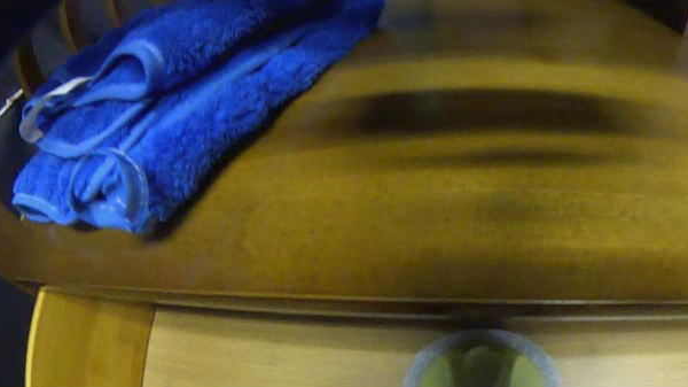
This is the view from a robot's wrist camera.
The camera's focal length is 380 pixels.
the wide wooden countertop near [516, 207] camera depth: 3.1 inches
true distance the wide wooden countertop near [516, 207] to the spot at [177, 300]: 3.9 inches
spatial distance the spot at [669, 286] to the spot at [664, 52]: 5.9 inches
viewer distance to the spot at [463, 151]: 3.9 inches
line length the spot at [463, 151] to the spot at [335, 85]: 2.9 inches
